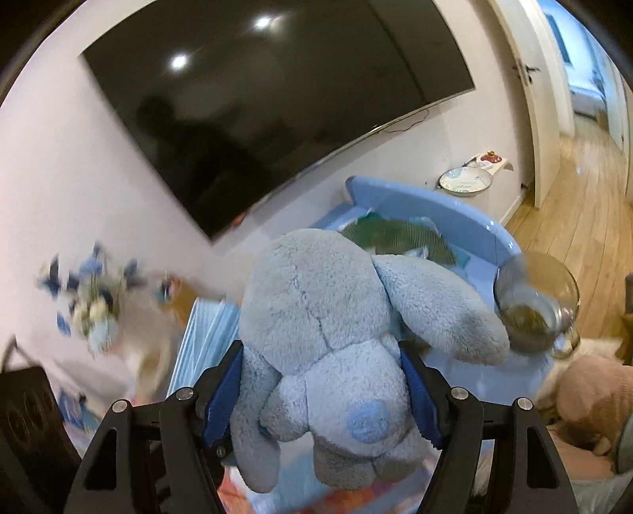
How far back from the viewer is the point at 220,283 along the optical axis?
57.8cm

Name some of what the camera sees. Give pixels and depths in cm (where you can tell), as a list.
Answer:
- blue tray (435, 222): 37.2 cm
- light blue plush toy (336, 336): 9.5 cm
- mask (206, 336): 11.6 cm
- glass mug (534, 308)

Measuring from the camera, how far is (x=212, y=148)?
351 mm

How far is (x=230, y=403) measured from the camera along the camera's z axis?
8.2cm

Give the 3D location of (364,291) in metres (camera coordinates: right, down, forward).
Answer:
(0.019, 0.005, 0.100)

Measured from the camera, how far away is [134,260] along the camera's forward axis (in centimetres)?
42.7

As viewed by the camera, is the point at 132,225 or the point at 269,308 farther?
the point at 132,225

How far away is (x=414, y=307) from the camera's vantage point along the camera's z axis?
0.325ft

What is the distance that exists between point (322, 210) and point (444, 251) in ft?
1.28

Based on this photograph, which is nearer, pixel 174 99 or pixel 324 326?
pixel 324 326

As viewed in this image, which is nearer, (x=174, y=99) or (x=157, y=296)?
(x=174, y=99)

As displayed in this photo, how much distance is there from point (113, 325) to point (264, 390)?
494 mm

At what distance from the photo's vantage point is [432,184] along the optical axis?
74.9cm

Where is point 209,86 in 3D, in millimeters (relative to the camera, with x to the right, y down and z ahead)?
(-189, -336, 292)

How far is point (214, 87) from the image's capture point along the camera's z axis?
29.6 centimetres

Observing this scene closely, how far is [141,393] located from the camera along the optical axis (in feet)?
0.51

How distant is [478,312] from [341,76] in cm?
51.9

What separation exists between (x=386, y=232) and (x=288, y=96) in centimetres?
31.5
